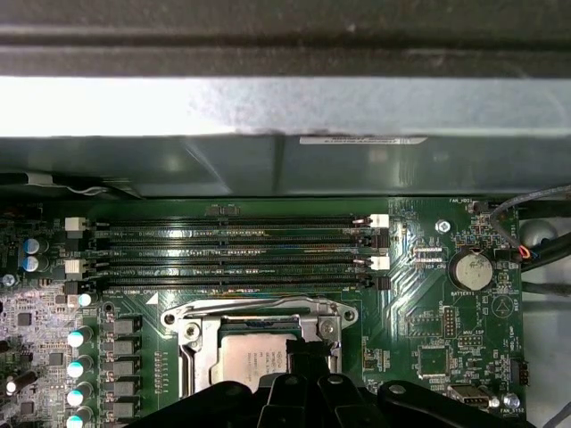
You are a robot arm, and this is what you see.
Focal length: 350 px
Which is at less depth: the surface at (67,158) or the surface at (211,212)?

The surface at (67,158).

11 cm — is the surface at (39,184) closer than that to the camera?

Nope.

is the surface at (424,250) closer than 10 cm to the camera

Nope.

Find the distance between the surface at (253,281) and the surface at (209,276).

2.3 cm.

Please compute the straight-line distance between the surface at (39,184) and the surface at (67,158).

3.6 cm.

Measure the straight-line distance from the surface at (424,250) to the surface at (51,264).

19.8 cm.

